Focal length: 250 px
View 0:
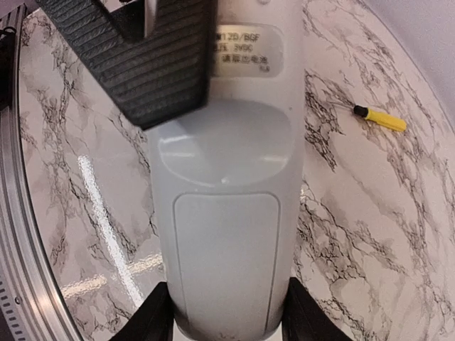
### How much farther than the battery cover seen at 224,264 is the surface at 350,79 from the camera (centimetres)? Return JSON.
{"result_cm": 26.8}

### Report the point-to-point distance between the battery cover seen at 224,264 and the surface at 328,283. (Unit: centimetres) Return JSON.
{"result_cm": 26.0}

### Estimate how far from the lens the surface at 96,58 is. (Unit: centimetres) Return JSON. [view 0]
{"result_cm": 3.9}

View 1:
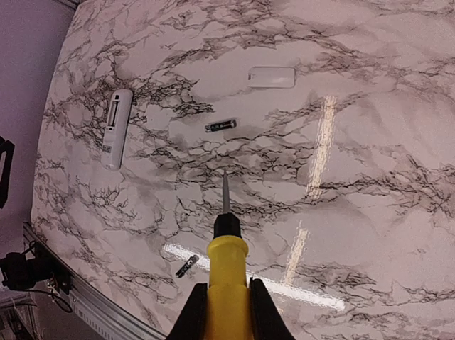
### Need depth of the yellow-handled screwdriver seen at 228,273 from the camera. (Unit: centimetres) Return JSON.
{"result_cm": 8.9}

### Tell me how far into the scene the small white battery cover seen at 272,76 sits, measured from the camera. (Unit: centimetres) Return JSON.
{"result_cm": 29.4}

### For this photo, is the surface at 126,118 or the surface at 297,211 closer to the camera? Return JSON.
{"result": "surface at 297,211"}

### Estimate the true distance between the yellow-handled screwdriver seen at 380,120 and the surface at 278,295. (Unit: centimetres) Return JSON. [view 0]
{"result_cm": 33.4}

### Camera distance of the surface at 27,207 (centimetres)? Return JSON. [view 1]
{"result_cm": 60.8}

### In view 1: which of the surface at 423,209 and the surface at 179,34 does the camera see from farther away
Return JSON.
{"result": "surface at 179,34"}

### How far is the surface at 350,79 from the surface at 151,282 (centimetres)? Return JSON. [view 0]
{"result_cm": 39.8}

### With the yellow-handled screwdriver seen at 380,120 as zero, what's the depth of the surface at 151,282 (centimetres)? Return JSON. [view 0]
{"result_cm": -5.5}

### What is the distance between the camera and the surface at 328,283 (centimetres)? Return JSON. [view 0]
{"result_cm": 25.8}

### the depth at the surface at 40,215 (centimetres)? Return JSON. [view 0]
{"result_cm": 25.6}

